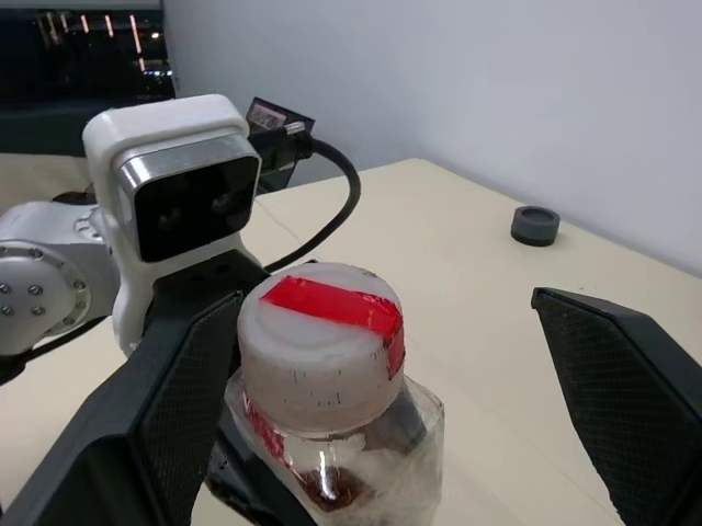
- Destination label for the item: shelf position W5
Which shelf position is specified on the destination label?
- The specified shelf position is W5.
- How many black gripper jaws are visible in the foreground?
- Two black gripper jaws are visible in the foreground.
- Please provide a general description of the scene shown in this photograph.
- A transparent bottle with a white lid marked by a red strip stands between the black jaws of a gripper. Behind it are a white robotic device with a dark glossy front panel and a black cable, along with a cream-coloured table on which a small black round object rests. A plain pale wall and a dark, reflective area are visible in the background.
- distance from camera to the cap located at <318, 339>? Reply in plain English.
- Looks like 3.7 inches.
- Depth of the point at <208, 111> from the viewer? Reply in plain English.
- Its depth is about 5.4 inches.
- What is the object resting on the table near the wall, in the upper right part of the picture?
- It is a small, black, round object that resembles a cap.
